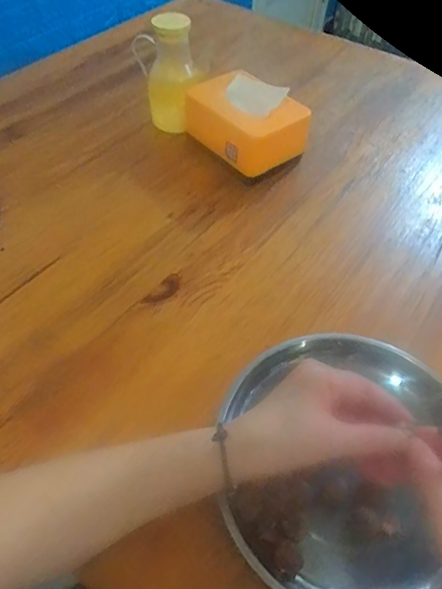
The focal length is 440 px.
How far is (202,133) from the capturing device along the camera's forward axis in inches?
24.84

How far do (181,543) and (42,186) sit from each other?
1.586 ft

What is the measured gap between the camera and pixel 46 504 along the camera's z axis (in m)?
0.298

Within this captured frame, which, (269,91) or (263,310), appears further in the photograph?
(269,91)

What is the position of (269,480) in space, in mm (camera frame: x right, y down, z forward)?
(41, 157, 369)

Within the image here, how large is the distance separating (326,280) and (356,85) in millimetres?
531

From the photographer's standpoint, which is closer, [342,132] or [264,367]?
[264,367]

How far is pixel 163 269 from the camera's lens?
20.50 inches

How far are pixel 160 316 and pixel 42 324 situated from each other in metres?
0.125

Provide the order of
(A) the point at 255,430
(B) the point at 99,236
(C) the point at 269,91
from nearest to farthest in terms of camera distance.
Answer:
(A) the point at 255,430 → (B) the point at 99,236 → (C) the point at 269,91

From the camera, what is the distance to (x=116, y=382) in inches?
17.12

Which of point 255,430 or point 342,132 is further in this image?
point 342,132

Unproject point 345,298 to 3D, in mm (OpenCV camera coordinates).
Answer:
(144, 5, 508)

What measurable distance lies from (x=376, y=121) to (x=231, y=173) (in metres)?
0.308

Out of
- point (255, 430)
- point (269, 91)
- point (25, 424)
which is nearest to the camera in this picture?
point (255, 430)

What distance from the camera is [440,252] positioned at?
0.557 meters

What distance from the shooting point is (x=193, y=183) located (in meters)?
0.627

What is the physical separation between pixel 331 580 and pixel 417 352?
242 mm

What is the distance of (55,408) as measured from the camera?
41.7 centimetres

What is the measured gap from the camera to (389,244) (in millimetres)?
564

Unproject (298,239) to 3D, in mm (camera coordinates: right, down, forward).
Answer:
(100, -71, 564)

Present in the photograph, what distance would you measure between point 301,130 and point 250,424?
44.3 centimetres

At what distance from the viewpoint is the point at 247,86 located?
2.051 ft
